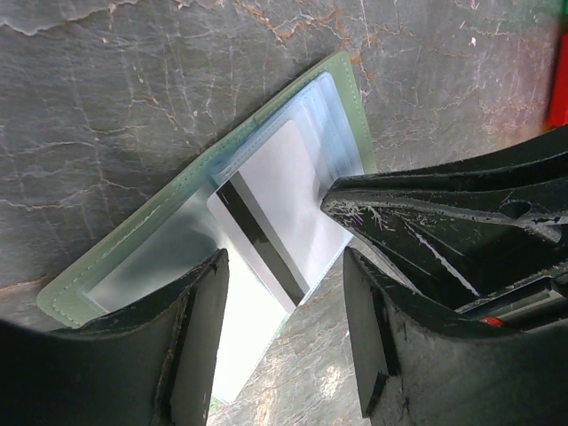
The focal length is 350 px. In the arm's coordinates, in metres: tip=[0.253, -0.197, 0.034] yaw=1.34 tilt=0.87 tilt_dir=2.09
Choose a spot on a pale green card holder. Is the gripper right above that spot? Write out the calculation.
Pale green card holder: at (64, 301)
Going straight down, the gripper lands at: (264, 249)
Gap right in the image ≈ -0.078 m
Gap up in the image ≈ -0.001 m
Image right, in the arm's axes = (cos(yaw), sin(yaw)) = (cos(1.34), sin(1.34)) = (0.229, 0.973)
Image up, in the arm's axes = (-sin(yaw), cos(yaw)) = (-0.973, 0.229)
Move = gap right × image right + gap up × image up = -0.078 × (0.229, 0.973) + (-0.001) × (-0.973, 0.229) = (-0.017, -0.076) m
Target = tip + move = (0.253, -0.197) + (-0.017, -0.076) = (0.236, -0.273) m
Length of the move = √((-0.017)² + (-0.076)²) = 0.078 m
Lined up (within 0.02 m)? 0.078 ≥ 0.02, so no
